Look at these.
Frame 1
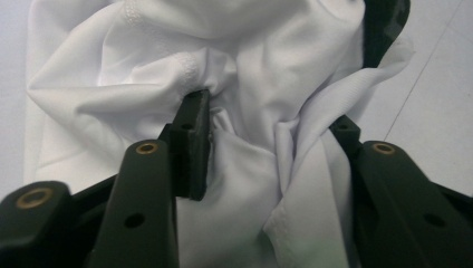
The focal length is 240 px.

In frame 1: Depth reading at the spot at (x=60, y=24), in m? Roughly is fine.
0.10 m.
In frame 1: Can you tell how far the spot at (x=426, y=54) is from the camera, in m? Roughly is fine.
0.14 m.
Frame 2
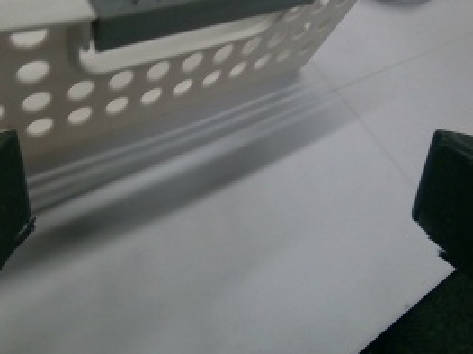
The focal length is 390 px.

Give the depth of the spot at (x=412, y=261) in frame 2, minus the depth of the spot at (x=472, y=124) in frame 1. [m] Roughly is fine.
0.06 m.
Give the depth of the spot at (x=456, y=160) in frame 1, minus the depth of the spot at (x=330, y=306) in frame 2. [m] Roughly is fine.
-0.04 m.
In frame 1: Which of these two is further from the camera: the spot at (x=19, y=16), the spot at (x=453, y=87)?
The spot at (x=453, y=87).
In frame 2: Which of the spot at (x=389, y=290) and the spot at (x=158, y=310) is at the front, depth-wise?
The spot at (x=158, y=310).
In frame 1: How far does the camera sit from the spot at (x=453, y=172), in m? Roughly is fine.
0.12 m.
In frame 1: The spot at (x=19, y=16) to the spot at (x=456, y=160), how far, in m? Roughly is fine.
0.23 m.
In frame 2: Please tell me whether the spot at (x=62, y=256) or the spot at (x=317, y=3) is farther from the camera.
The spot at (x=317, y=3).
